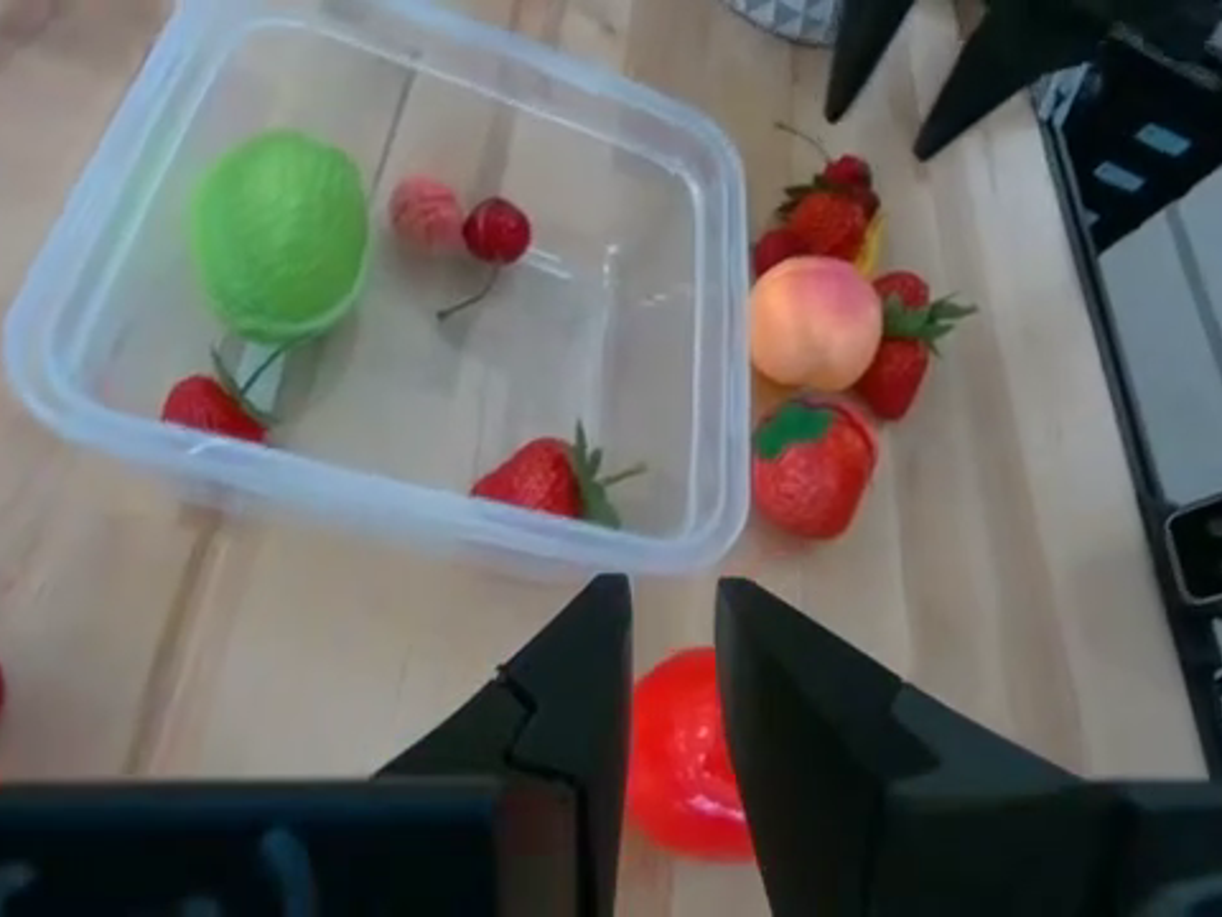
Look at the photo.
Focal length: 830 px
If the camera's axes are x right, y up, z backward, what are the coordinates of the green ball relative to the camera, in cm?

(-8.6, 7.1, -22.0)

